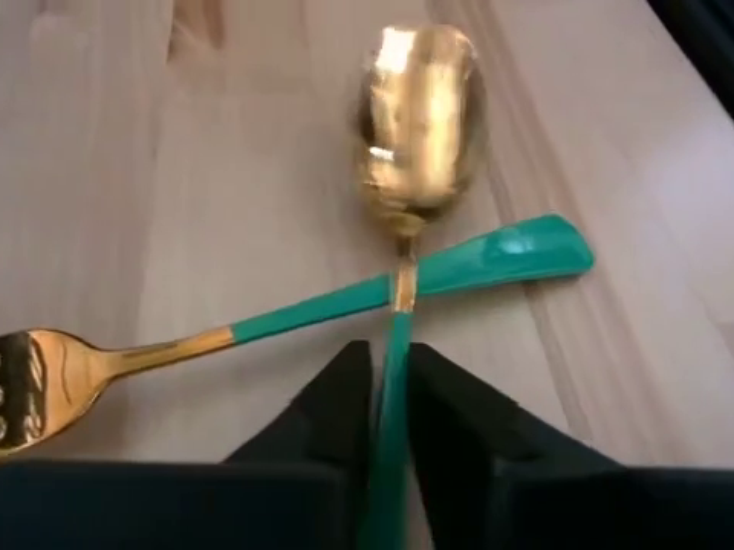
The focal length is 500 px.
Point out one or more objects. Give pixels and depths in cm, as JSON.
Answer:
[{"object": "matching fork", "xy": [61, 375], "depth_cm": 7.5}, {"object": "gold spoon", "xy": [421, 113], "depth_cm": 10.7}]

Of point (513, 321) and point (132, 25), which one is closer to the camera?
point (513, 321)

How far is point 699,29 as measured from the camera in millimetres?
167

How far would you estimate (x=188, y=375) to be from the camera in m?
0.089

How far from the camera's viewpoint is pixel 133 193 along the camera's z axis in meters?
0.108

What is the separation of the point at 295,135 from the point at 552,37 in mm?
89

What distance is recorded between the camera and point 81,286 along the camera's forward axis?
9.4 centimetres

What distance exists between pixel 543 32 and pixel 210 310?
0.133m

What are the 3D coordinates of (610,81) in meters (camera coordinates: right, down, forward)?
(0.070, -0.056, 0.148)

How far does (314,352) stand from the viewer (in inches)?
3.78

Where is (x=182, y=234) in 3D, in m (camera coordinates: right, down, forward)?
(-0.040, -0.009, 0.104)

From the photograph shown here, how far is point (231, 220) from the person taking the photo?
10.8 centimetres

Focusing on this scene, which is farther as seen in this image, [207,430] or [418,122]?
[418,122]

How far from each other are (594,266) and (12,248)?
0.125m

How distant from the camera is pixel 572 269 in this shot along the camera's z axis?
0.108 metres

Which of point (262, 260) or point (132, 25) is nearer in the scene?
point (262, 260)

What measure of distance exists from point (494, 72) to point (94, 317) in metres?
0.123

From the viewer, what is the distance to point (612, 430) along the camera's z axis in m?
0.096
